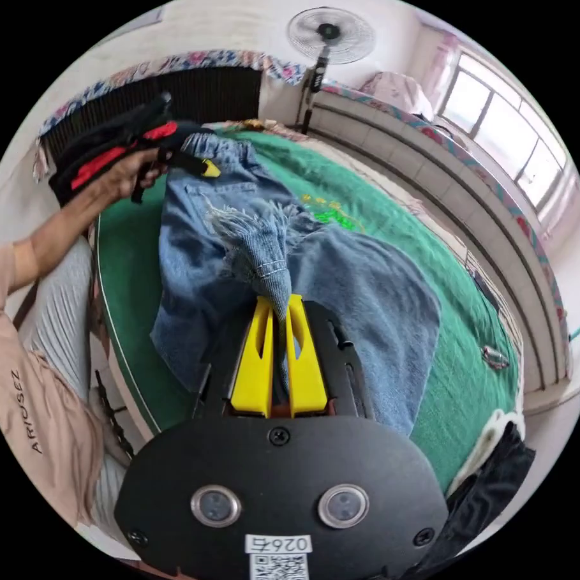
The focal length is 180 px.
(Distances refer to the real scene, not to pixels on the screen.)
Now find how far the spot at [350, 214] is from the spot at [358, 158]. ~1138 mm
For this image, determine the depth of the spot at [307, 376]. Around 68 mm.
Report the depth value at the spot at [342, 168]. Approximately 526 mm.
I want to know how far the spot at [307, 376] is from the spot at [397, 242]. About 436 mm apart.
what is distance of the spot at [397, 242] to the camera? Depth: 386 mm.
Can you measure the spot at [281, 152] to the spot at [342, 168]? Around 221 mm.
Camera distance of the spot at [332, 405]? The depth is 58 mm.
